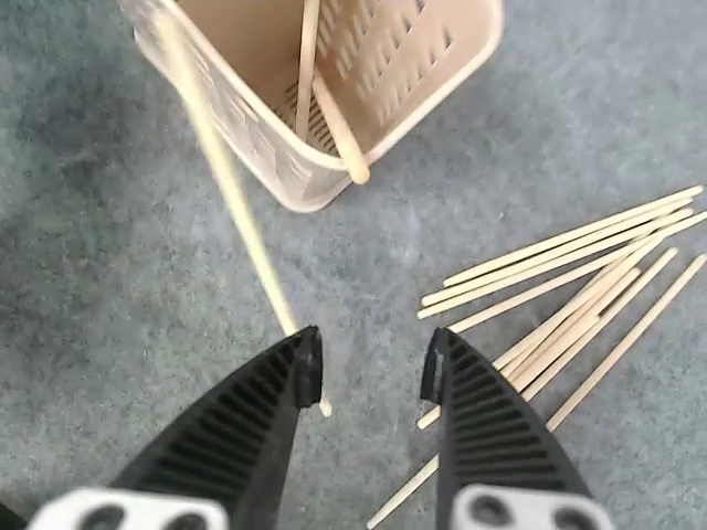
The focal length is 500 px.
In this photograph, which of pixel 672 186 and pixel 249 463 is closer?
pixel 249 463

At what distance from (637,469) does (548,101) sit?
25.3 centimetres

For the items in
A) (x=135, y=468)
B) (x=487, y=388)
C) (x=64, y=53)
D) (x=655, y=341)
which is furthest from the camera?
(x=655, y=341)

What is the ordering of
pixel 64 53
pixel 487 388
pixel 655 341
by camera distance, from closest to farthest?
pixel 487 388
pixel 64 53
pixel 655 341

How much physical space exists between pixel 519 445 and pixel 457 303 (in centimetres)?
22.7

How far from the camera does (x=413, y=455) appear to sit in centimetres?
30.9

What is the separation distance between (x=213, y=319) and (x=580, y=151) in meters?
0.256

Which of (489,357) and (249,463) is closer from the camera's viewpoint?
(249,463)

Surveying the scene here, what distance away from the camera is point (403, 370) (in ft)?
1.012

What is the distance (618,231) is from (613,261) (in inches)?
0.79

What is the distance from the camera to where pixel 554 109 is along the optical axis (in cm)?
32.8

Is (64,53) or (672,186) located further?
(672,186)

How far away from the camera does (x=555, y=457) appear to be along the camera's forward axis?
0.087 m

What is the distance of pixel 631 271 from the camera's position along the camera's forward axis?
0.336 metres

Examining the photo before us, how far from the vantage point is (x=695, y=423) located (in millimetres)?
346

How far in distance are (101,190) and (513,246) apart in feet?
0.816

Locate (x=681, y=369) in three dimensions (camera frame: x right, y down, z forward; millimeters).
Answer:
(227, 74, 344)

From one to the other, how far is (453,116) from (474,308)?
12.2cm

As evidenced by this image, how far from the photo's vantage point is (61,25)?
27.3 centimetres

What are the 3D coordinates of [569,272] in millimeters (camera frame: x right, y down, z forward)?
(144, 7, 328)

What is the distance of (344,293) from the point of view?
302 mm

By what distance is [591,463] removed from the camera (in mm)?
332

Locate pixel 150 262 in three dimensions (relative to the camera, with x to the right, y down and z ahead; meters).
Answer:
(-0.112, 0.001, 0.285)
